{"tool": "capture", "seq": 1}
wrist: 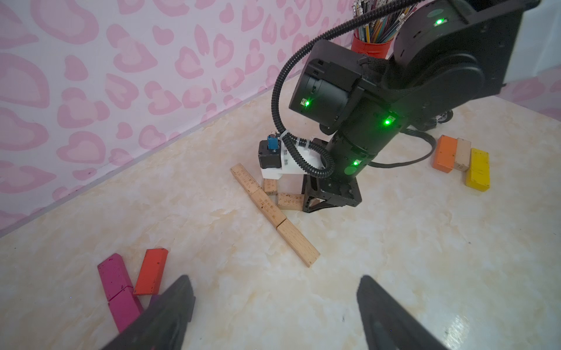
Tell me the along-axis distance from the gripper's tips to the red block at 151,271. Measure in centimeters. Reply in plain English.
About 14.0 centimeters along the axis.
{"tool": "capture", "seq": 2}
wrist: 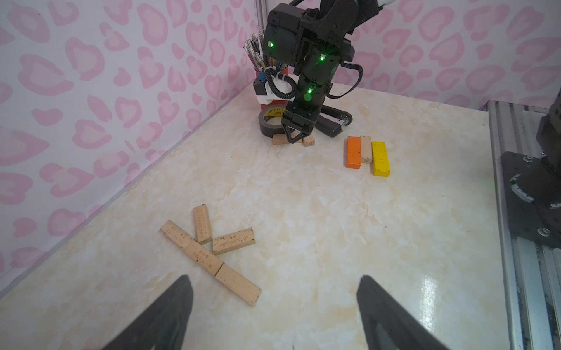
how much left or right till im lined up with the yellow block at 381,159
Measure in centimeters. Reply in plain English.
23.6 centimeters right.
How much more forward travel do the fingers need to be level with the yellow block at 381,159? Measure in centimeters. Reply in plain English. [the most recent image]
33.7 centimeters forward.
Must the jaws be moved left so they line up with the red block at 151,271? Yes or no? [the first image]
yes
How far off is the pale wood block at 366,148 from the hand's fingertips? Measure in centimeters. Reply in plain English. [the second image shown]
43.2 centimeters.
